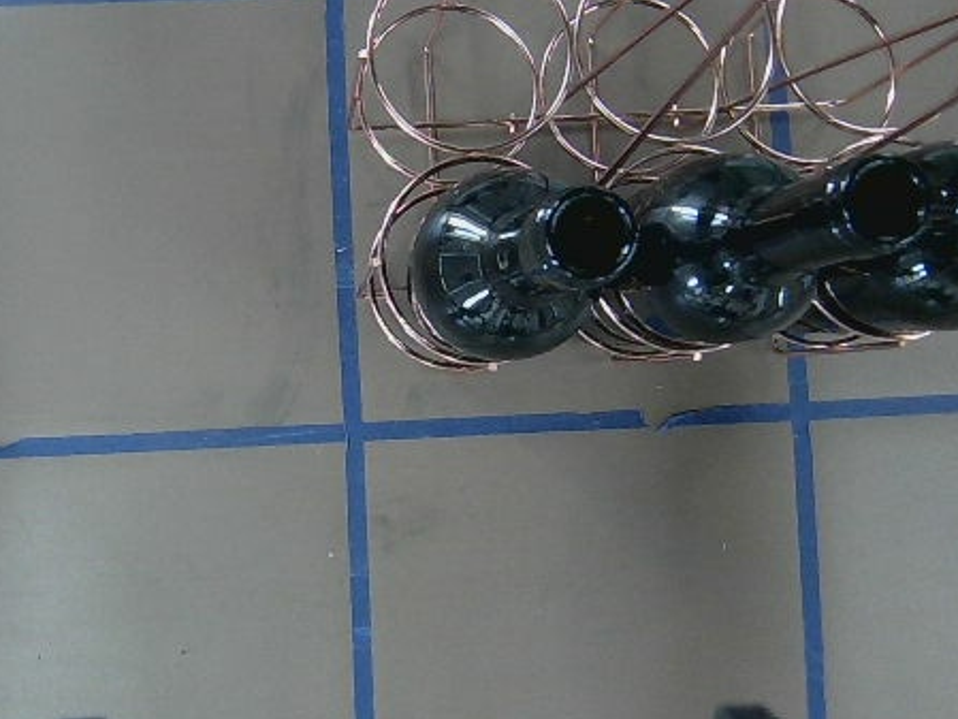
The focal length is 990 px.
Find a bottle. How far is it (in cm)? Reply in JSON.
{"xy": [737, 231], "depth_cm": 33.7}
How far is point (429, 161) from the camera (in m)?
0.52
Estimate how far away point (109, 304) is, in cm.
51.7
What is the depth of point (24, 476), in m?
0.51
